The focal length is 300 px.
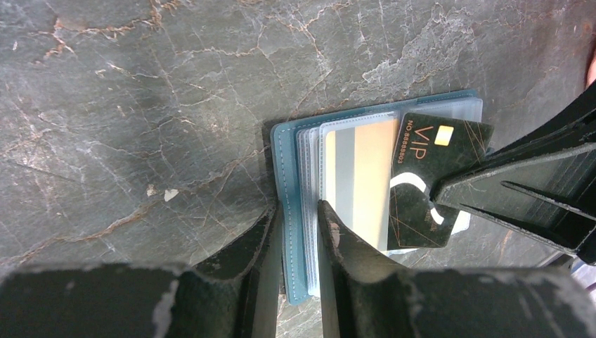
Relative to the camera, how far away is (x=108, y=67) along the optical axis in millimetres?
106

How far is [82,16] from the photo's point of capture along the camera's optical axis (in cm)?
9.8

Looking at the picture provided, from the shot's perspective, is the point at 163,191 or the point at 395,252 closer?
the point at 163,191

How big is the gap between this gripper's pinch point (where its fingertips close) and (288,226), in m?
0.014

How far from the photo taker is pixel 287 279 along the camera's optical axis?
0.548 ft

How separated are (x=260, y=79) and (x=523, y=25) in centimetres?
21.5

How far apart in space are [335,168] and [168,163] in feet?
0.247

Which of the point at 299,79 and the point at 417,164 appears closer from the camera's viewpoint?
the point at 299,79

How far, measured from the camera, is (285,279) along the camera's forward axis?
0.550 ft

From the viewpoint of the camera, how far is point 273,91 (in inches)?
5.45

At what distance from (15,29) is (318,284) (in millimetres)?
162

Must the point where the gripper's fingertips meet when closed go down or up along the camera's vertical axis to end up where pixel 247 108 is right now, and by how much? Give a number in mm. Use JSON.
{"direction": "up", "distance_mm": 46}

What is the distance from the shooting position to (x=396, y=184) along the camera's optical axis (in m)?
0.179

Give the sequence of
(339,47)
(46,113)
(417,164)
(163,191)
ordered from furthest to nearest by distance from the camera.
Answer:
(417,164), (339,47), (163,191), (46,113)

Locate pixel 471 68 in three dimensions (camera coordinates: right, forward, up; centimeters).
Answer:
(11.6, 20.7, 6.9)

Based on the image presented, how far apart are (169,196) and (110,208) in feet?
0.071

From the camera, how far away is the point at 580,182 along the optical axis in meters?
0.166

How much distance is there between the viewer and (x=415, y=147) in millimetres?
173

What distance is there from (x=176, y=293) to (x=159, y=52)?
0.105 meters

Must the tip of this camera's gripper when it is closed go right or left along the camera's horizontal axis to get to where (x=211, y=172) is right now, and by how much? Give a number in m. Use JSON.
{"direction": "left", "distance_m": 0.038}

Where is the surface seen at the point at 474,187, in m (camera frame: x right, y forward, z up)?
(0.100, 0.176, -0.010)

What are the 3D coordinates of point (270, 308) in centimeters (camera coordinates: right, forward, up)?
(-1.0, 9.3, -4.3)

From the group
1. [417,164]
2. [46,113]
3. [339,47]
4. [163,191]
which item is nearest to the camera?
[46,113]

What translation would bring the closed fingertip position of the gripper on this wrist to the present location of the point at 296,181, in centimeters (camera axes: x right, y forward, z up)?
(-0.1, 0.1, 1.3)

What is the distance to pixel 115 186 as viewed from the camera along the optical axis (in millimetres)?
116

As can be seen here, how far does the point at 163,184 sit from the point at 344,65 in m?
0.103
